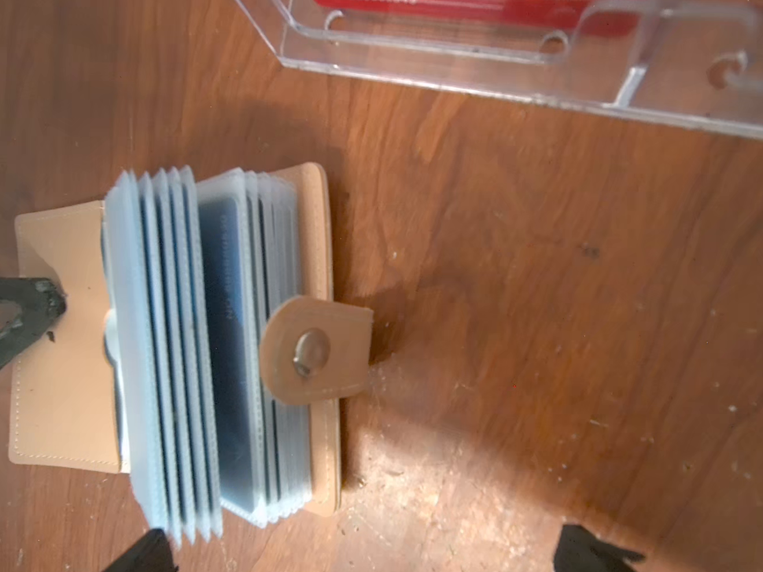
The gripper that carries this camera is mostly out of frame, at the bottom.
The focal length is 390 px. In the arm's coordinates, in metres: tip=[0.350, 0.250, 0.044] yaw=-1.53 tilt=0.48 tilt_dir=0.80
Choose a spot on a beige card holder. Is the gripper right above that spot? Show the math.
Beige card holder: pixel (64, 401)
Spot straight below the gripper: (404, 487)
Error right in the picture ≈ -0.160 m
Error up in the picture ≈ 0.009 m
Picture right, in the arm's axes = (cos(yaw), sin(yaw)) = (cos(-1.53), sin(-1.53)) = (0.041, -0.999)
Picture up, in the arm's axes = (-sin(yaw), cos(yaw)) = (0.999, 0.041)
Move = error right × picture right + error up × picture up = -0.160 × (0.041, -0.999) + 0.009 × (0.999, 0.041) = (0.002, 0.160) m
New position = tip + move = (0.350, 0.250) + (0.002, 0.160) = (0.352, 0.410) m
Distance to move = √(0.002² + 0.160²) = 0.160 m
Lined up (within 0.02 m)? 0.160 ≥ 0.02, so no
